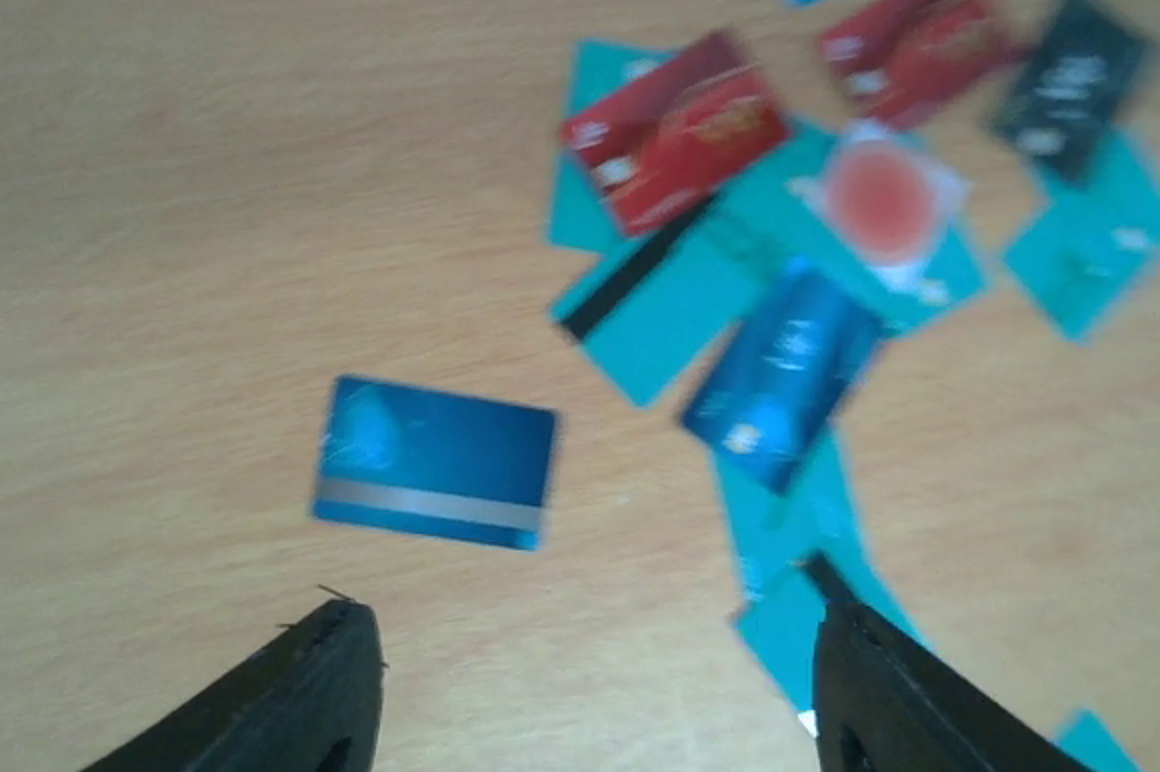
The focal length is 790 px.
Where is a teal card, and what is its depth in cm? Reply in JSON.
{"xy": [1107, 233], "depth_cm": 34.2}
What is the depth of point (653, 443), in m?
0.305
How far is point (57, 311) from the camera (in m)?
0.276
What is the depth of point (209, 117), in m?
0.289
